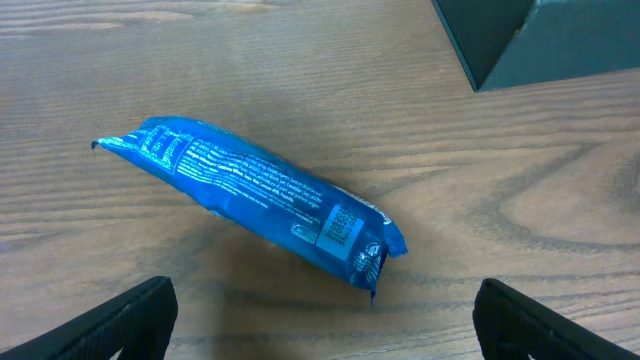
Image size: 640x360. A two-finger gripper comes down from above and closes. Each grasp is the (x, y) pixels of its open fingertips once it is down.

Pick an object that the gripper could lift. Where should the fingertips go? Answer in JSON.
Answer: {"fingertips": [[229, 244], [286, 156]]}

